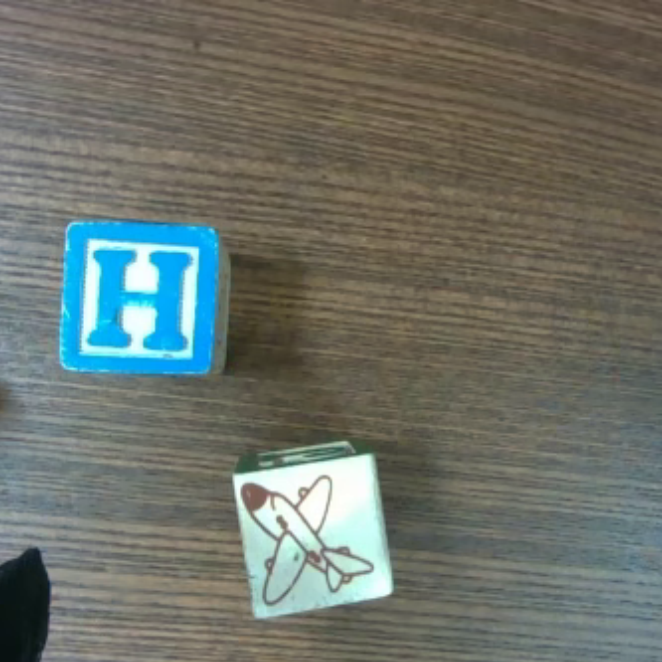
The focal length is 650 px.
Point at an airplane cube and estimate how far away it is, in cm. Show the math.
Pixel: (307, 527)
Edge pixels: (240, 539), (382, 517)
Size in the image = √((382 − 240)² + (539 − 517)²) = 144 px
Actual size ≈ 2.9 cm
Distance from the camera = focal length × actual size / size in the image = 650 × 2.9 / 144 = 13.1 cm
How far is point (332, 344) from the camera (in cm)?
16.5
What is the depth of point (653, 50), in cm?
17.8
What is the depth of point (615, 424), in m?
0.174
